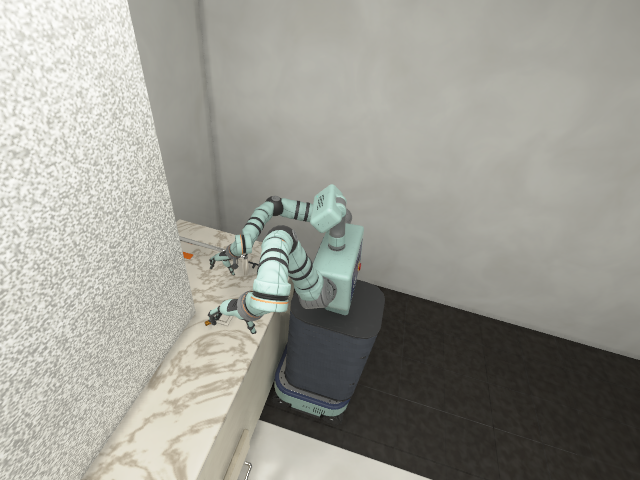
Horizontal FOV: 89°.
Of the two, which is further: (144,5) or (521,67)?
(521,67)

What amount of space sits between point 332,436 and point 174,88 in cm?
216.0

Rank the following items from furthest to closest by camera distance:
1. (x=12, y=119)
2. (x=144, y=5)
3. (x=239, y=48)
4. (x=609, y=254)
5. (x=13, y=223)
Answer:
(x=609, y=254)
(x=239, y=48)
(x=144, y=5)
(x=13, y=223)
(x=12, y=119)

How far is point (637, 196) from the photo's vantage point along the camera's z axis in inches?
72.14

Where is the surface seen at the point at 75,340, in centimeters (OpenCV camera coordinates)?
(-58.7, 24.1, 78.7)

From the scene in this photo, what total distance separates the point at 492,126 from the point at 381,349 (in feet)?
5.262

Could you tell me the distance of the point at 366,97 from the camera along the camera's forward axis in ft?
6.167

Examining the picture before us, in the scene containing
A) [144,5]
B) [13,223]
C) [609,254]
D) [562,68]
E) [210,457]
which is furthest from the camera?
[609,254]

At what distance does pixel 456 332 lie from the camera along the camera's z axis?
8.385 ft

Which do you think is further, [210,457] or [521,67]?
[521,67]

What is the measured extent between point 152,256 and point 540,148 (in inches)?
78.20

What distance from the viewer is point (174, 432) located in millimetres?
1065

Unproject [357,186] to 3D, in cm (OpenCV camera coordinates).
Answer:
(25.9, -36.9, 226.0)

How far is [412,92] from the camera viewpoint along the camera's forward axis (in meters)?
1.800

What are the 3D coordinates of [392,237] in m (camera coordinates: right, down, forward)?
(0.543, -0.019, 2.455)

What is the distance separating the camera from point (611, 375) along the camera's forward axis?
2439 mm

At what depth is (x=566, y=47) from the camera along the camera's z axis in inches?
59.56

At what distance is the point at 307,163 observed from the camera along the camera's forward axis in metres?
2.250

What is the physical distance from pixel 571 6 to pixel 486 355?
2.133 meters

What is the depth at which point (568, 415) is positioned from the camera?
217.2 cm

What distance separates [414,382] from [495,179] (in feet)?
4.631

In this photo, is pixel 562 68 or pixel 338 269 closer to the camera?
pixel 338 269

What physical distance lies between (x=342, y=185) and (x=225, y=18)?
1.183m
